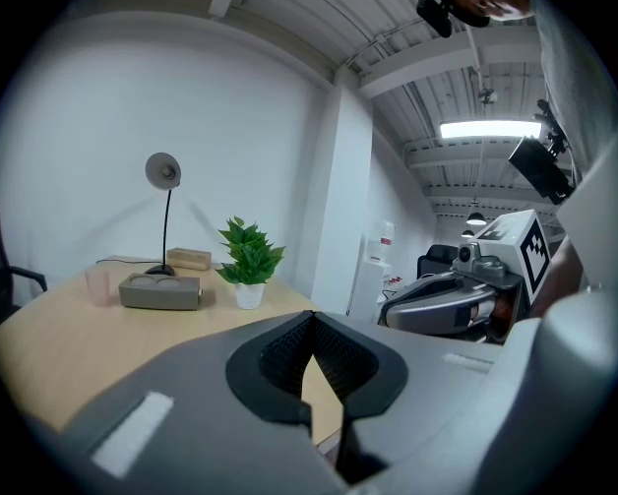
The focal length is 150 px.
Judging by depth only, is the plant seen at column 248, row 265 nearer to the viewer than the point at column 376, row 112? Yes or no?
Yes
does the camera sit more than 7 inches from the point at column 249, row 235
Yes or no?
Yes
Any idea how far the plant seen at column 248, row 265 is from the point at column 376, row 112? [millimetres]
It's about 2315 millimetres.
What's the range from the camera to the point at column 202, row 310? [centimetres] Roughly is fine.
The point at column 202, row 310 sits about 36 centimetres away.
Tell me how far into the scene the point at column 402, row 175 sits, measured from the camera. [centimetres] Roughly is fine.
Close to 219 centimetres.
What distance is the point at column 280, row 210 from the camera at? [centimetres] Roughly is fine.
The depth is 105 centimetres.
